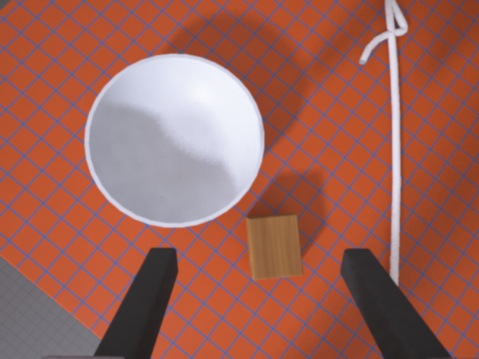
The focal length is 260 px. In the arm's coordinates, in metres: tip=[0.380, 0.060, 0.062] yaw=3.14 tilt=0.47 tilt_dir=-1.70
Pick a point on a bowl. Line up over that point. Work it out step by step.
Bowl: at (174, 140)
Going straight down, the gripper lands at: (244, 237)
Error right in the picture ≈ -0.061 m
Error up in the picture ≈ 0.082 m
Picture right, in the arm's axes = (cos(yaw), sin(yaw)) = (cos(3.14), sin(3.14)) = (-1.000, 0.002)
Picture up, in the arm's axes = (-sin(yaw), cos(yaw)) = (-0.002, -1.000)
Move = error right × picture right + error up × picture up = -0.061 × (-1.000, 0.002) + 0.082 × (-0.002, -1.000) = (0.061, -0.082) m
Target = tip + move = (0.380, 0.060) + (0.061, -0.082) = (0.441, -0.022) m
Distance to move = √(0.061² + (-0.082)²) = 0.102 m
Lined up before moving (within 0.02 m)? 0.102 ≥ 0.02, so no
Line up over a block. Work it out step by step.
Block: at (274, 246)
Going straight down, the gripper lands at: (244, 237)
Error right in the picture ≈ 0.020 m
Error up in the picture ≈ -0.004 m
Picture right, in the arm's axes = (cos(yaw), sin(yaw)) = (cos(3.14), sin(3.14)) = (-1.000, 0.002)
Picture up, in the arm's axes = (-sin(yaw), cos(yaw)) = (-0.002, -1.000)
Move = error right × picture right + error up × picture up = 0.020 × (-1.000, 0.002) + (-0.004) × (-0.002, -1.000) = (-0.020, 0.004) m
Target = tip + move = (0.380, 0.060) + (-0.020, 0.004) = (0.360, 0.064) m
Distance to move = √((-0.020)² + 0.004²) = 0.02040 m
Lined up before moving (within 0.02 m)? 0.02040 ≥ 0.02, so no
